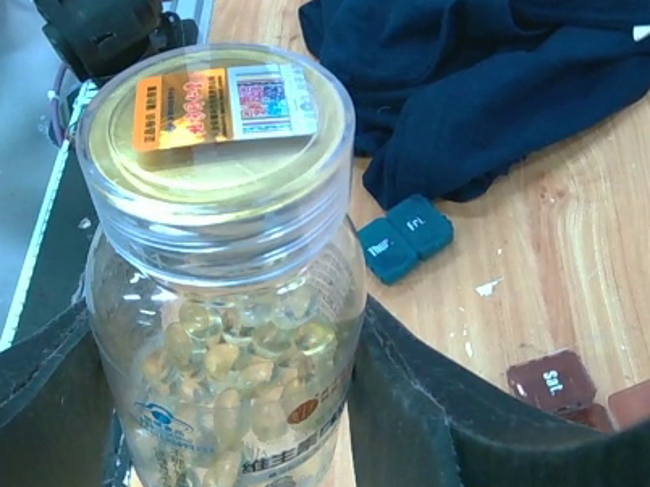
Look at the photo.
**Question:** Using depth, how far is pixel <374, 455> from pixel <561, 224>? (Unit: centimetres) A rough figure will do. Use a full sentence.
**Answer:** distance from pixel <374, 455> to pixel <561, 224> is roughly 35 cm

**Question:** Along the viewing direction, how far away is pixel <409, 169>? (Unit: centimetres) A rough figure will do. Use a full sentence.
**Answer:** Pixel <409, 169> sits 42 cm from the camera.

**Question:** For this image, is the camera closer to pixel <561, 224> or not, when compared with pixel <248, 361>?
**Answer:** No.

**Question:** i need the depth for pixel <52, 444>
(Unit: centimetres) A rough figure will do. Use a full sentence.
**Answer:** Pixel <52, 444> is at a depth of 9 cm.

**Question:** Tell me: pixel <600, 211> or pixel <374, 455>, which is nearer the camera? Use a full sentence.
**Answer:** Of pixel <600, 211> and pixel <374, 455>, the one in front from the camera's view is pixel <374, 455>.

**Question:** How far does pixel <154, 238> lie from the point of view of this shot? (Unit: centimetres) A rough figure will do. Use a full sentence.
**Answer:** In this image, the depth of pixel <154, 238> is roughly 8 cm.

